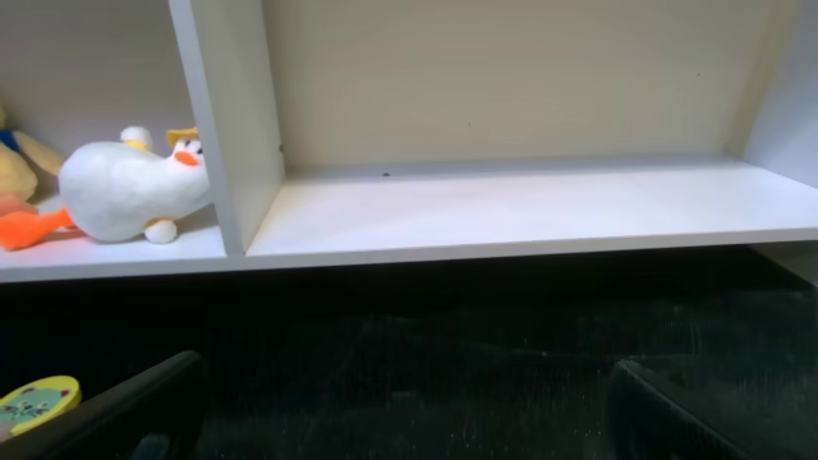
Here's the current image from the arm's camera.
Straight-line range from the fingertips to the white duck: 292 millimetres.
